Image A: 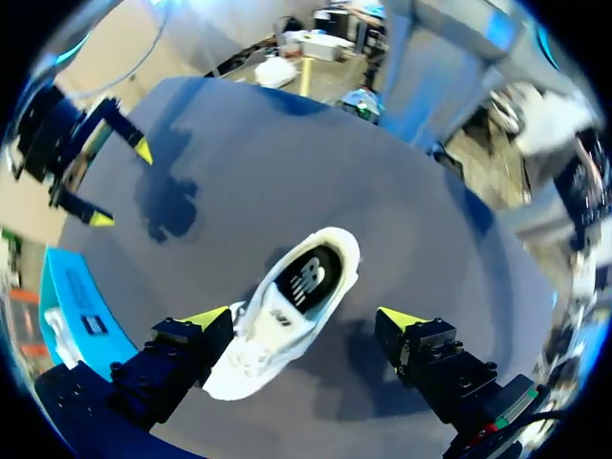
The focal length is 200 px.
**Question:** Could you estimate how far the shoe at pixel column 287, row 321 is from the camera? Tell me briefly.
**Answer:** It's about 0.171m away.

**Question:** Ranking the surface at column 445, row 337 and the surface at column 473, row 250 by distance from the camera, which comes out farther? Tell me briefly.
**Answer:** I think the surface at column 473, row 250.

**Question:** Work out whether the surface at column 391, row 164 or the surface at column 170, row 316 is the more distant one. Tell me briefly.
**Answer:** My answer is the surface at column 391, row 164.

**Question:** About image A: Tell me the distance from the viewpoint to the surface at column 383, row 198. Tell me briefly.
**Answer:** It's 0.314m away.

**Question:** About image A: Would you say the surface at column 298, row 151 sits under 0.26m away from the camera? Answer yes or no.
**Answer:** no

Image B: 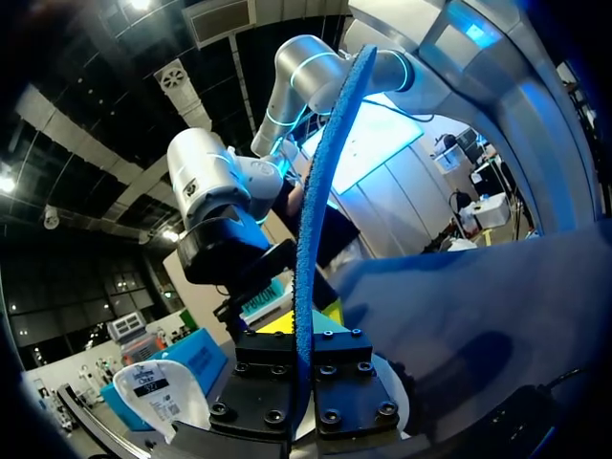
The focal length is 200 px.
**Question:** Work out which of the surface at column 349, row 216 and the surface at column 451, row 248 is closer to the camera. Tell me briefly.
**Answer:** The nearer one is the surface at column 451, row 248.

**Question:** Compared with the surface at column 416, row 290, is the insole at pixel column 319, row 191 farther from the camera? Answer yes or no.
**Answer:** no

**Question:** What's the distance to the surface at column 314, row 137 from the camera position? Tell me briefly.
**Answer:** About 1.856m.

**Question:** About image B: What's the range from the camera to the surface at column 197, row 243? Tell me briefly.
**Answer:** Maybe 0.143m.

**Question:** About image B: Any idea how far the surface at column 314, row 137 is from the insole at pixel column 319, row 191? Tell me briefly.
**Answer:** Roughly 2.024m.

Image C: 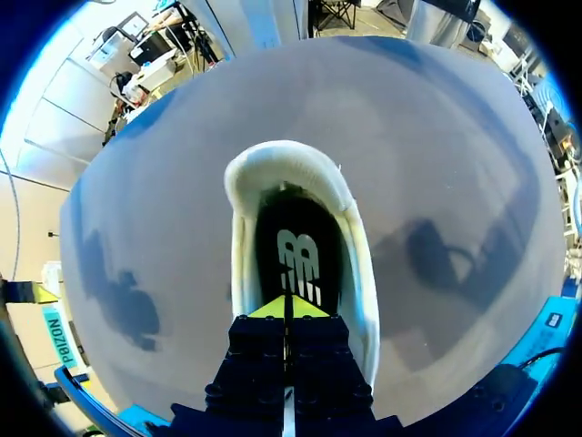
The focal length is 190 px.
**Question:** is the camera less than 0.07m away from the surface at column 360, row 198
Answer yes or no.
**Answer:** no

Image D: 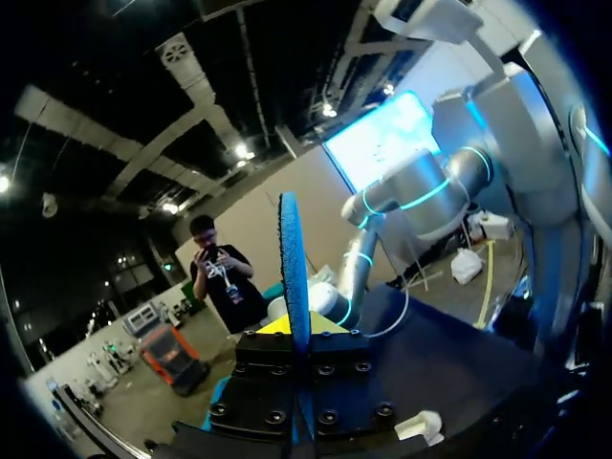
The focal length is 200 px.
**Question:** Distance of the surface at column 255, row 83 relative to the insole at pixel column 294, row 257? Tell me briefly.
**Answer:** About 4.803m, straight-line.

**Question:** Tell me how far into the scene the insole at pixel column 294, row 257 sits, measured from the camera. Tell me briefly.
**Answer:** 0.079m.

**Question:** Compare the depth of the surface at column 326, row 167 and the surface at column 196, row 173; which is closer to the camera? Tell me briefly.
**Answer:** The surface at column 326, row 167, by the look of it.

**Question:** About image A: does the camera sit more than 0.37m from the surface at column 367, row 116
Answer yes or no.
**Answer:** yes

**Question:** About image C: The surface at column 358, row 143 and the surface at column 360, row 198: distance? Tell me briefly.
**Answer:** My estimate is 0.060m.

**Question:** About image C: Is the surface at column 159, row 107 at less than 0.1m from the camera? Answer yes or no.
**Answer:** no

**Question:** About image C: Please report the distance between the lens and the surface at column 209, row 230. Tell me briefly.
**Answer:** Roughly 0.193m.

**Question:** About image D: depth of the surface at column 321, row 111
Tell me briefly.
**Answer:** Roughly 5.482m from the viewpoint.

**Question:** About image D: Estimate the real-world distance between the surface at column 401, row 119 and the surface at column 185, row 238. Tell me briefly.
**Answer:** About 7.703m, straight-line.

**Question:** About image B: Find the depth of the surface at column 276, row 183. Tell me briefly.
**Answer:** I'd say 0.357m.

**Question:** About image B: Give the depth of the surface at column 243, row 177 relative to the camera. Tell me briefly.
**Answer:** It's 0.306m away.

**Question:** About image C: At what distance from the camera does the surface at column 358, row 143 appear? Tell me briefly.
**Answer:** Close to 0.179m.

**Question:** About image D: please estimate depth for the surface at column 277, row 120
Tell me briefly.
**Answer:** I'd estimate 5.111m.

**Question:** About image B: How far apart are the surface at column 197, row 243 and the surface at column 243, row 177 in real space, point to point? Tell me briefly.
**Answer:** Close to 0.191m.

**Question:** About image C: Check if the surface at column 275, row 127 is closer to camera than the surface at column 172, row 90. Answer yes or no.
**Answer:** yes

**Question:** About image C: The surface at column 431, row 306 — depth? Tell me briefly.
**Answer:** Approximately 0.151m.

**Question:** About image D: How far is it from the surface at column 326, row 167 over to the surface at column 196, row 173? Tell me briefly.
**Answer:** approx 4.865m

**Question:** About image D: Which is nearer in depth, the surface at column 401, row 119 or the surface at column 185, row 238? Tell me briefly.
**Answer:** The surface at column 401, row 119 is closer to the camera.

